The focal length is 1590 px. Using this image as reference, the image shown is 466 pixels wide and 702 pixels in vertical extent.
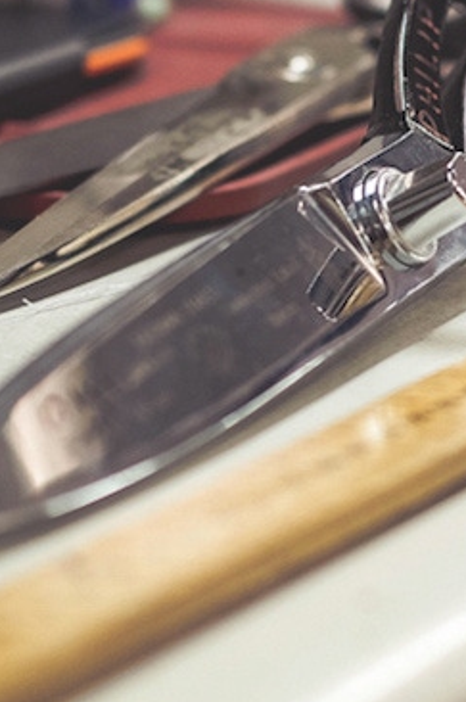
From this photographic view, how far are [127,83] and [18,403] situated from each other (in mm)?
268

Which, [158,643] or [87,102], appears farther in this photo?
[87,102]

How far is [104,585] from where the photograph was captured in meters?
0.27

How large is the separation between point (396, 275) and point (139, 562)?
108mm

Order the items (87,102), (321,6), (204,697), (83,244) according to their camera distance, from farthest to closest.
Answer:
(321,6) > (87,102) > (83,244) > (204,697)

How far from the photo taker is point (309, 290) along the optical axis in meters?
0.34

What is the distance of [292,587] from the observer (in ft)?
0.93

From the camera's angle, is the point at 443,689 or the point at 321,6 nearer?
the point at 443,689

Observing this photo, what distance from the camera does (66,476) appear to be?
0.28m

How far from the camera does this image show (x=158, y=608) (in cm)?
26

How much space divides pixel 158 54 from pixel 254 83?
122mm

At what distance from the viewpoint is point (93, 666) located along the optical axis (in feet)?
0.85

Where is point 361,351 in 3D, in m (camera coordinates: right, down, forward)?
(0.03, 0.00, 0.36)

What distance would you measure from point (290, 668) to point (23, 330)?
135 millimetres

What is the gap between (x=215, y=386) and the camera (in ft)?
1.02

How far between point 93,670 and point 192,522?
38 millimetres

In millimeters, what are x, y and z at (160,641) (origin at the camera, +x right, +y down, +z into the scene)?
(-12, 48, 268)

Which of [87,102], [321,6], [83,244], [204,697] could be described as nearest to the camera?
[204,697]

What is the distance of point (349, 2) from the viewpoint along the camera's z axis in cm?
56

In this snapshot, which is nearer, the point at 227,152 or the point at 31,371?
the point at 31,371

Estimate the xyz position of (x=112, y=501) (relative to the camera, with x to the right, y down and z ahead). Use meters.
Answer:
(-0.02, 0.03, 0.30)

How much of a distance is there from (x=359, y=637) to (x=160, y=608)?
0.11 ft

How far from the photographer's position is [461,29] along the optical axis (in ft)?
1.53
